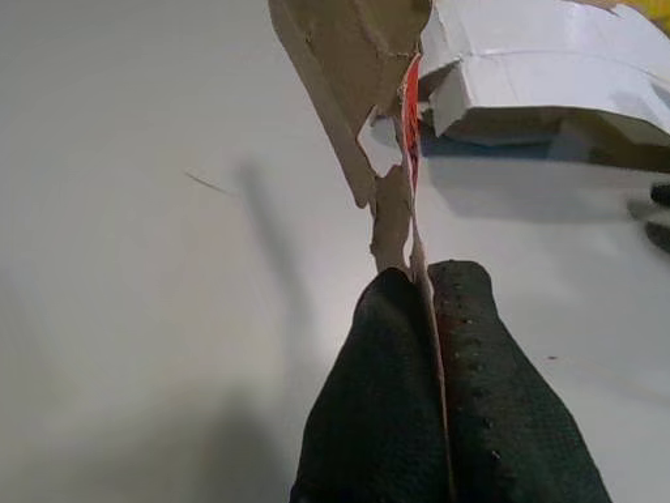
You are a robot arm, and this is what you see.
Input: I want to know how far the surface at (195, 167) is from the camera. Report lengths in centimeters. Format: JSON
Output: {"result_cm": 29.1}
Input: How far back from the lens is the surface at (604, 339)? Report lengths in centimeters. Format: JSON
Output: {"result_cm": 21.1}
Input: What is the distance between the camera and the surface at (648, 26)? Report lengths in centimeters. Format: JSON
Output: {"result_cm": 32.2}
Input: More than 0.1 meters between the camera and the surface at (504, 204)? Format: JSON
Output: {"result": true}
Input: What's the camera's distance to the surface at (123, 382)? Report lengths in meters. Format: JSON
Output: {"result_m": 0.197}
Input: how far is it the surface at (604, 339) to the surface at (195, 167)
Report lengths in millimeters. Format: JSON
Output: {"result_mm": 216}
